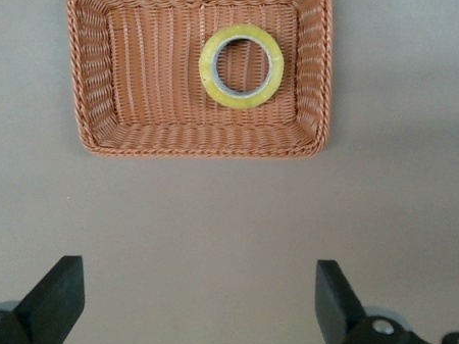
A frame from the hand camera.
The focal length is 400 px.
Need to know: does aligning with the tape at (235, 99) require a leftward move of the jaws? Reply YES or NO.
NO.
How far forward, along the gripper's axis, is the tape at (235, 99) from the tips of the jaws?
0.378 m along the approach axis.
